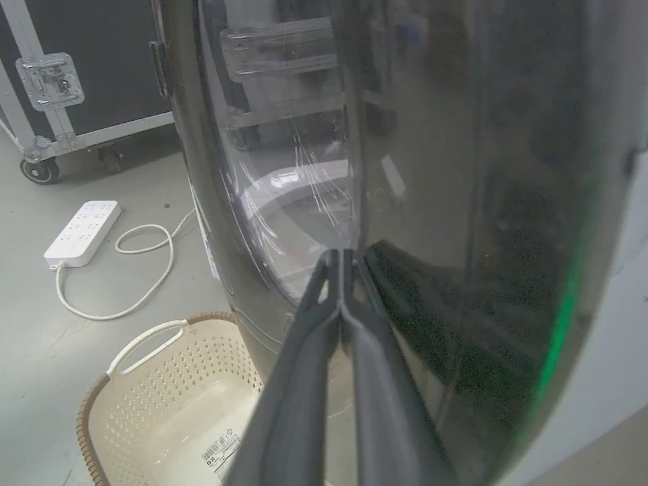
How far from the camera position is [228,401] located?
0.554 m

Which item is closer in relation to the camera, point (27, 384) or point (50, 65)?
point (27, 384)

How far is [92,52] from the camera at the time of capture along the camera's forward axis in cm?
85.2

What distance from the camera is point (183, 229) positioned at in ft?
2.953

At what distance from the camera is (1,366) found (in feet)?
1.912

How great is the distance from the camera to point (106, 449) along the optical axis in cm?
39.2

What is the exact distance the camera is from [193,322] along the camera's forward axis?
49.6 centimetres

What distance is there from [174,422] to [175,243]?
461mm

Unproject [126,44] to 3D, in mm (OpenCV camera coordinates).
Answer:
(-550, -552, 903)

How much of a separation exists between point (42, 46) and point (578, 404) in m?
1.180

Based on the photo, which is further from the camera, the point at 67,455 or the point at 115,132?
the point at 115,132

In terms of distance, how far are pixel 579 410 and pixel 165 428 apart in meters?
0.547

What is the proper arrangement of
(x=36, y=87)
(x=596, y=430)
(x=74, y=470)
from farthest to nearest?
1. (x=36, y=87)
2. (x=74, y=470)
3. (x=596, y=430)

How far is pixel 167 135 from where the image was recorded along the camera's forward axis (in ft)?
4.462

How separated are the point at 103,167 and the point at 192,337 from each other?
914 millimetres

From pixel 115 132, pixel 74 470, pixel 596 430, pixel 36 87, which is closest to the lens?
pixel 596 430

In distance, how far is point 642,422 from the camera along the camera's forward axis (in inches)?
21.50

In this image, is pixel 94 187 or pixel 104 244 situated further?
pixel 94 187

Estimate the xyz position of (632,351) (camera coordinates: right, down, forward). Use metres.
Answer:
(0.184, 0.065, 0.185)

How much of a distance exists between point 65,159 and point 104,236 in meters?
0.541

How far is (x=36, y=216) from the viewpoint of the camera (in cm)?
91.8

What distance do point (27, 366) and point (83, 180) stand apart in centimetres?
69.3

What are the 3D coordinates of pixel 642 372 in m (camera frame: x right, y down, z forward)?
(0.192, 0.079, 0.185)
